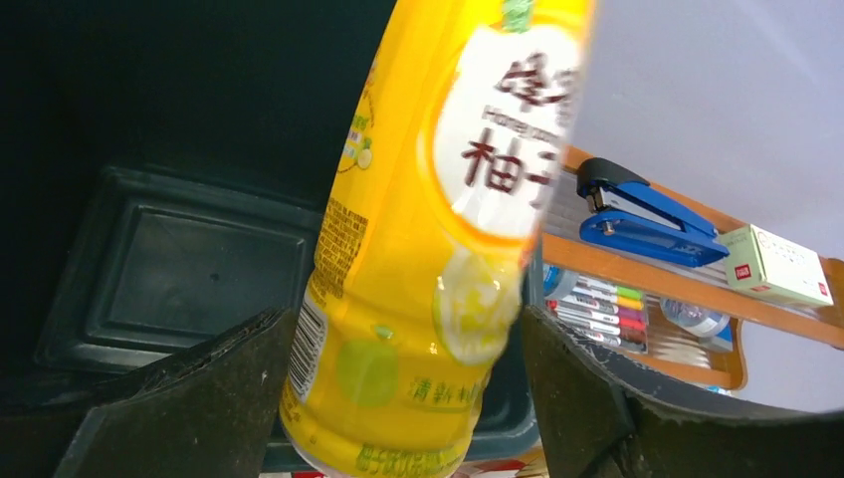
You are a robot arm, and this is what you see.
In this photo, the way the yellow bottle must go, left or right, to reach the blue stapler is right.
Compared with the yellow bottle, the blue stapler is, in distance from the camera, farther.
